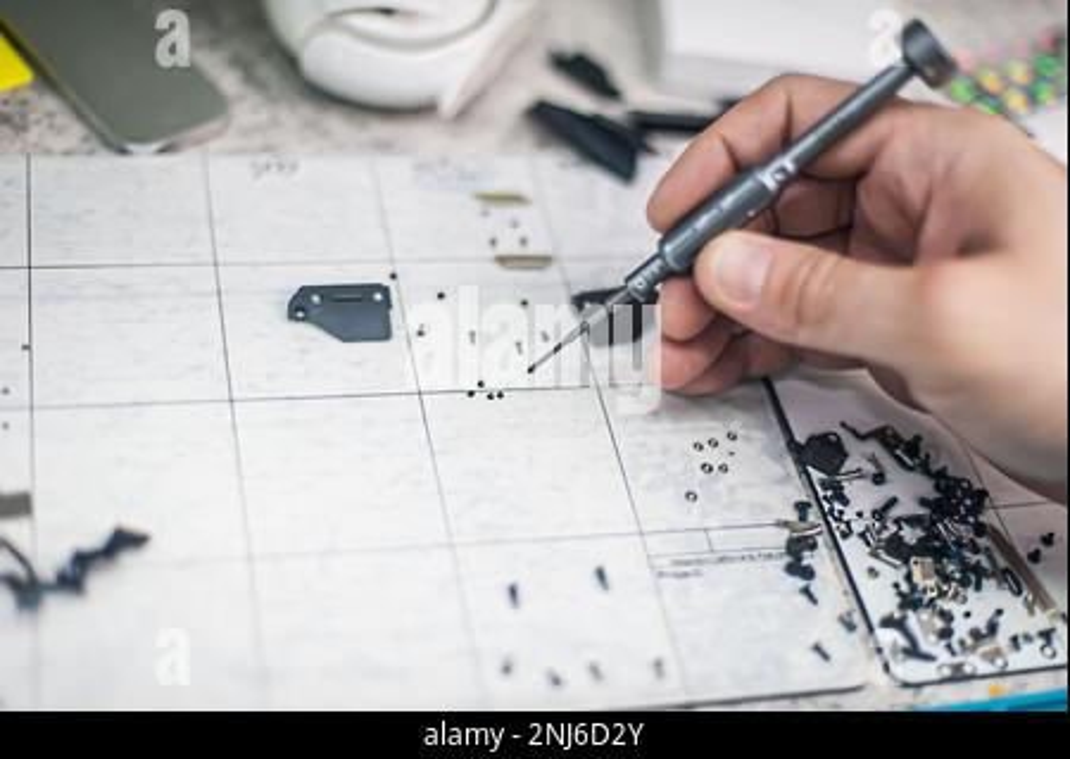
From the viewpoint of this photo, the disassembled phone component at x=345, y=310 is 57.9 cm away.
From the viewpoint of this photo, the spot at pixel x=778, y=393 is 59.1 cm away.
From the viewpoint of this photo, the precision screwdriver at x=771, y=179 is 53.6 cm away.
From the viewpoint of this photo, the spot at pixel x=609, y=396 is 58.0 cm away.
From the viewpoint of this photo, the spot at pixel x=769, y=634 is 53.1 cm away.
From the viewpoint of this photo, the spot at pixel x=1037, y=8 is 73.2 cm away.
